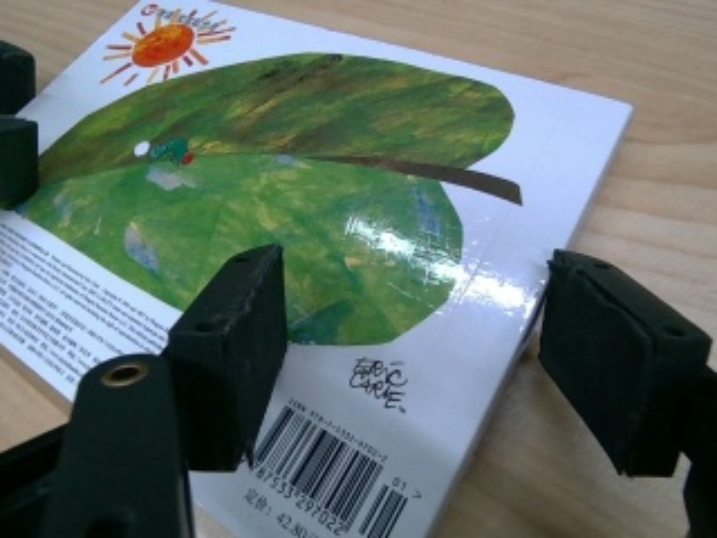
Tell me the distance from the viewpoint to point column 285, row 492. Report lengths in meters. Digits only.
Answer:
0.086
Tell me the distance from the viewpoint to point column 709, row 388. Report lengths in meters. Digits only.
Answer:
0.064
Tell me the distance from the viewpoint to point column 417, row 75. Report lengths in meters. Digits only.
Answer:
0.134
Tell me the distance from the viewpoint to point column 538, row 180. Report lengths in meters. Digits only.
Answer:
0.104
